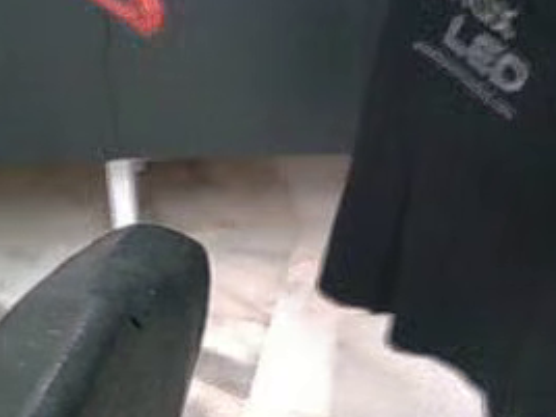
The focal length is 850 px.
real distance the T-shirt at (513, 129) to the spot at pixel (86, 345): 708 mm
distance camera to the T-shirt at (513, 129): 739 mm
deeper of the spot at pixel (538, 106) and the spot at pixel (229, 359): the spot at pixel (229, 359)
